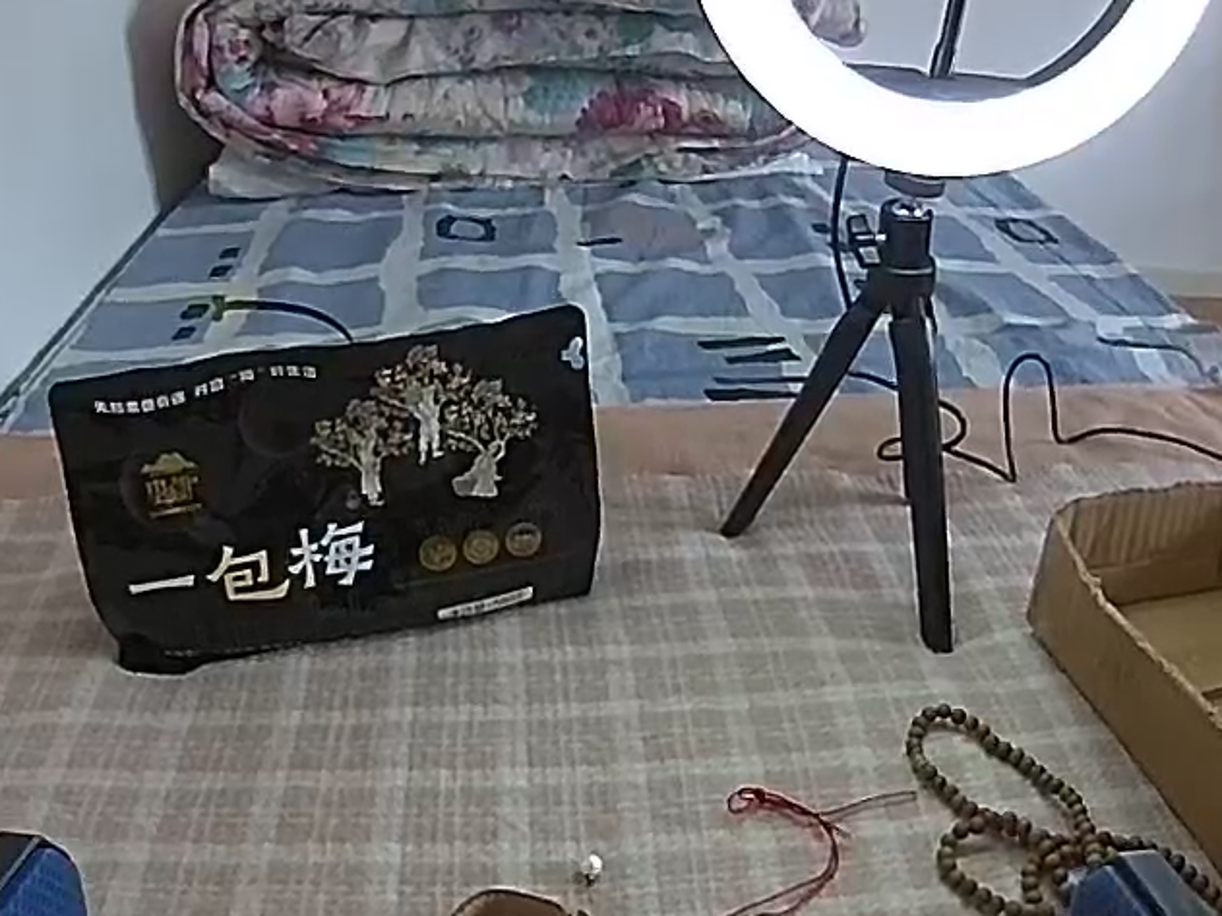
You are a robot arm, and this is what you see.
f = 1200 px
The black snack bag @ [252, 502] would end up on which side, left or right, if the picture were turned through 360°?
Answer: left
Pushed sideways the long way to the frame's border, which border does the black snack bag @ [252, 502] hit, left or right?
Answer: right
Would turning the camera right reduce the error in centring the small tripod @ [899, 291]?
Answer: yes
